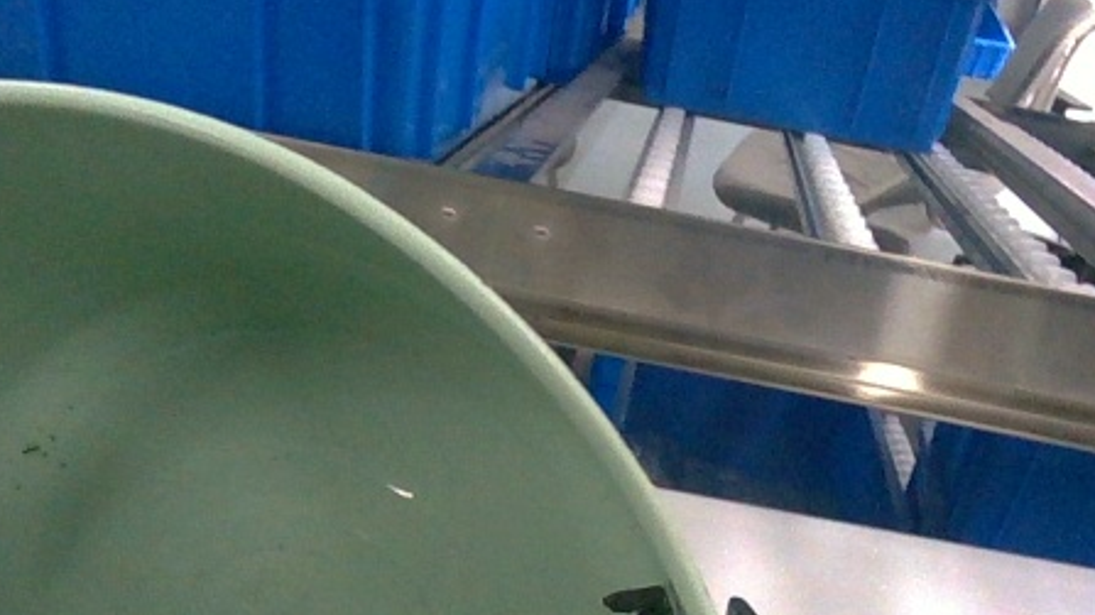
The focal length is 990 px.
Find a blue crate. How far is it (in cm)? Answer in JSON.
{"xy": [760, 28], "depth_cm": 99.5}
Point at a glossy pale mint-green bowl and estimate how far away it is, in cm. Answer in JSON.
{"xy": [221, 530], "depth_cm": 11.7}
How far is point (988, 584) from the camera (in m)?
0.642
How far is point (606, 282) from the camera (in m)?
0.605
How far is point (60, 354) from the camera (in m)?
0.108
